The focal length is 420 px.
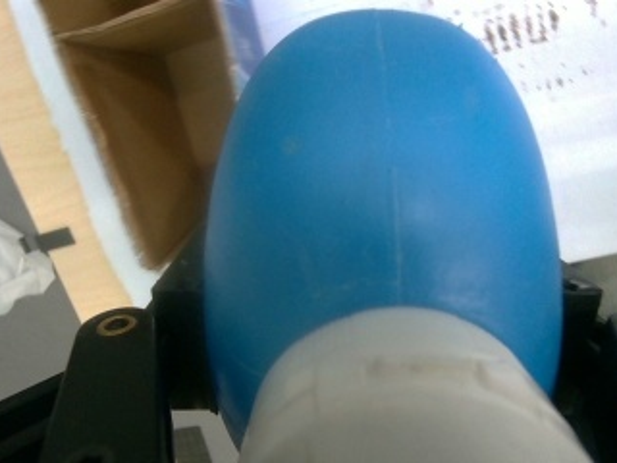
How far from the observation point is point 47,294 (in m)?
1.262

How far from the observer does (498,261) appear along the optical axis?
6.6cm

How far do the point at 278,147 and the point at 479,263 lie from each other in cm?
3.7

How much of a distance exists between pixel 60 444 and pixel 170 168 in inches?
12.73

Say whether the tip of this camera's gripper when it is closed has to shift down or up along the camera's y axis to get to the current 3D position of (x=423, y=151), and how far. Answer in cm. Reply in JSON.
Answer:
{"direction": "up", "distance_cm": 2.0}

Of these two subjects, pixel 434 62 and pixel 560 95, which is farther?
pixel 560 95

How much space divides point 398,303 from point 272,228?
2.3 centimetres

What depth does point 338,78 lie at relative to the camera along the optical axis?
0.071 m

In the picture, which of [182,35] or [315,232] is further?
[182,35]

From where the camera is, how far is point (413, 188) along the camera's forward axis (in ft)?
0.214

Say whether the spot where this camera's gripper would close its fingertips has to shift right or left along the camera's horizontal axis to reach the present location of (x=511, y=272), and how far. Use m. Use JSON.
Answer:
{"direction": "right", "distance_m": 0.022}

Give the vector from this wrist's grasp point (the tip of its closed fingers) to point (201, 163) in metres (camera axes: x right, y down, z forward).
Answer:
(-0.116, -0.075, 0.299)

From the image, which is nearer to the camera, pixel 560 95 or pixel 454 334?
pixel 454 334

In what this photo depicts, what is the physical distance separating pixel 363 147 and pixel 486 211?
0.87 inches

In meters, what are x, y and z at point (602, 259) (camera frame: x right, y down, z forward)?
(0.381, 0.036, 0.534)

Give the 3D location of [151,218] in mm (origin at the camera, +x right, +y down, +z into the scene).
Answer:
(-113, -9, 303)

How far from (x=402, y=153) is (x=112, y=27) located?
0.247 metres

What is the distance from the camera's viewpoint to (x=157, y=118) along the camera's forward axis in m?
0.349

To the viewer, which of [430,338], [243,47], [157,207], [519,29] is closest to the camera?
[430,338]

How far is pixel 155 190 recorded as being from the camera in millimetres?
319

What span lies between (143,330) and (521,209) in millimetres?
67

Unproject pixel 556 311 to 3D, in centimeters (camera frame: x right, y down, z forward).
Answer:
(4.4, 1.4, 7.3)

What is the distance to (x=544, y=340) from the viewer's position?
2.76 inches

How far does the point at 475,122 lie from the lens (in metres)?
0.069

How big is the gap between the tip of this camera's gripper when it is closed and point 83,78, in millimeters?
232

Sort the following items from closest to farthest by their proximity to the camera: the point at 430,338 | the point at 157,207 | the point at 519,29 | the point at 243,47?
1. the point at 430,338
2. the point at 243,47
3. the point at 157,207
4. the point at 519,29

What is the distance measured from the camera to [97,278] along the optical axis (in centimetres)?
49.7
